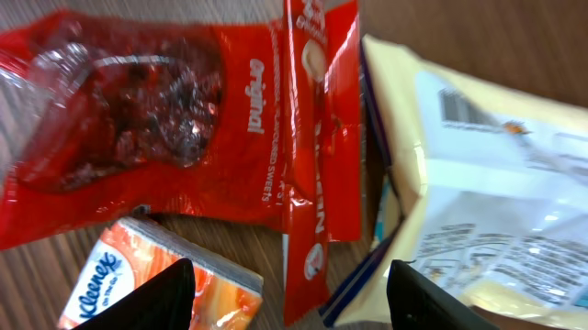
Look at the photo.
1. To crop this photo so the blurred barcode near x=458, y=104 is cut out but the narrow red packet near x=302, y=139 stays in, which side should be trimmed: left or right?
right
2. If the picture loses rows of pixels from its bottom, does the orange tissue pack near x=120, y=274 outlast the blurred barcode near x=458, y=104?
no
